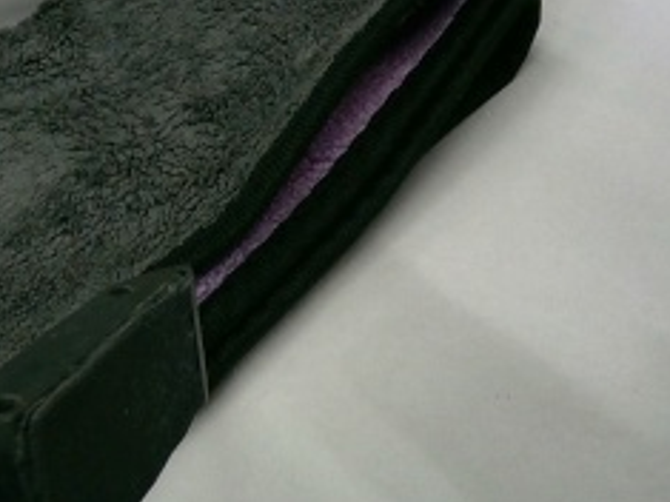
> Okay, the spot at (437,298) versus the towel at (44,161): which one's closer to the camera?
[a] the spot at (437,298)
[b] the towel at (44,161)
a
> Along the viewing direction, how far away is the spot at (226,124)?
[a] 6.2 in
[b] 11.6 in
a
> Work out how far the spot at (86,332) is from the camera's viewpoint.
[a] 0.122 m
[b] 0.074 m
b
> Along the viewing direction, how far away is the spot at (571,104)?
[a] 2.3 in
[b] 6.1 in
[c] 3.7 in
b
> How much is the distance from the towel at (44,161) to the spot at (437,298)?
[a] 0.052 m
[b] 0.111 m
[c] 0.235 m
b
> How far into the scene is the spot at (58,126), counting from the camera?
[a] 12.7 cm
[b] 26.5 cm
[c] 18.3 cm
c
